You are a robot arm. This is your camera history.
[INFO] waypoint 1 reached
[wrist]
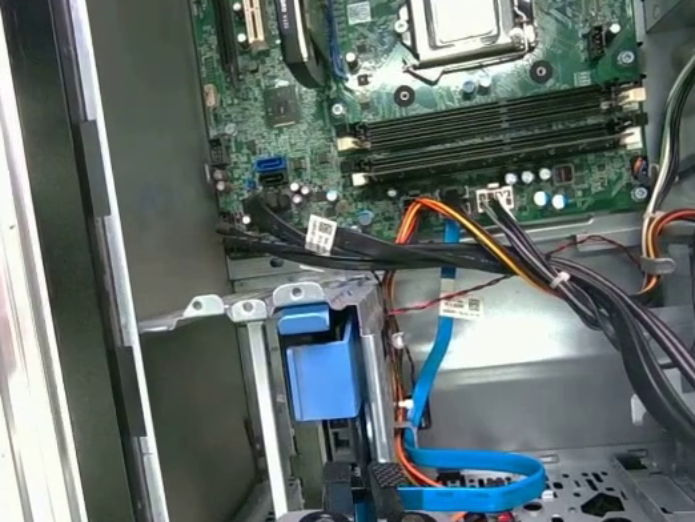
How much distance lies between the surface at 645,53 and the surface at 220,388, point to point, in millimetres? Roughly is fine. 302
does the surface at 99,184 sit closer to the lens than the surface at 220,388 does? Yes.
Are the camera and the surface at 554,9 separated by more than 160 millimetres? Yes.
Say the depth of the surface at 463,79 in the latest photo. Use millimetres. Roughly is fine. 304
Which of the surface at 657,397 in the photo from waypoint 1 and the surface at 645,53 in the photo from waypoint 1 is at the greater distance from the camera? surface at 645,53 in the photo from waypoint 1
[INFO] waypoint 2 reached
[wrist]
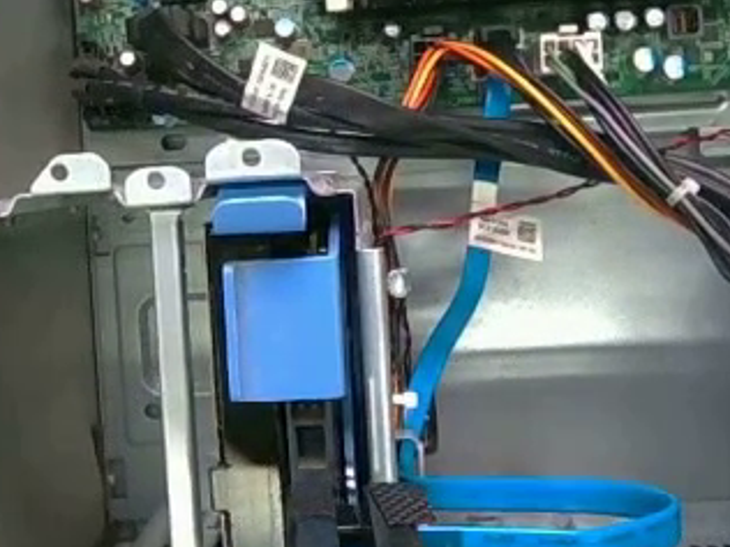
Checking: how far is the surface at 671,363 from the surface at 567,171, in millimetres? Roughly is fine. 106
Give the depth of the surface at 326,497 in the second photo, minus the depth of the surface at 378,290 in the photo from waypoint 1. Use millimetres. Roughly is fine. -81
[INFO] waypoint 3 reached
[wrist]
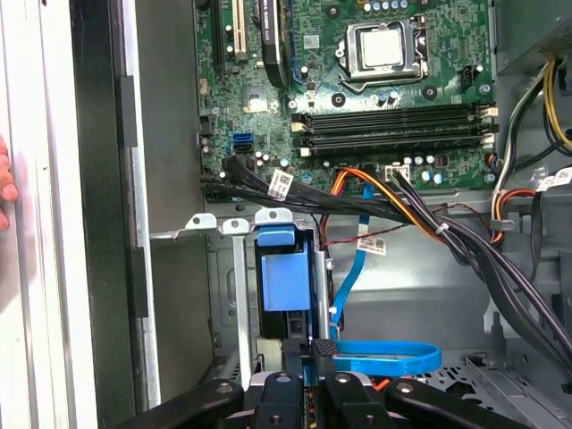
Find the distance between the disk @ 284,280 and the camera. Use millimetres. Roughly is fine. 164
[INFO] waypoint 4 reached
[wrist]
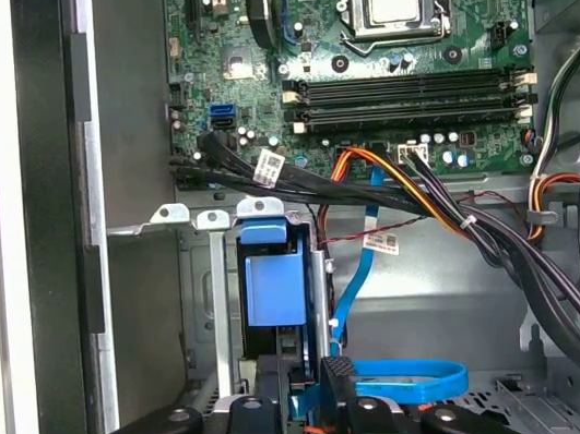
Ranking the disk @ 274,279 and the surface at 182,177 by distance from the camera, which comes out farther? surface at 182,177
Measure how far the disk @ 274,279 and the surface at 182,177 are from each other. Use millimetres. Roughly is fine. 157
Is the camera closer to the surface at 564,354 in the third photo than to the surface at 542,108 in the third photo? Yes.
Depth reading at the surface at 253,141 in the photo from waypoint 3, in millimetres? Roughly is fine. 305
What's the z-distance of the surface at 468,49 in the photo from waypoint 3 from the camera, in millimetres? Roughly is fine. 289
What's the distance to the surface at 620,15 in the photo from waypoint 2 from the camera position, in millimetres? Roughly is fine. 289
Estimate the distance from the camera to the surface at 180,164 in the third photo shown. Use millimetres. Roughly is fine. 248
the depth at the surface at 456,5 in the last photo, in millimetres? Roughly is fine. 291
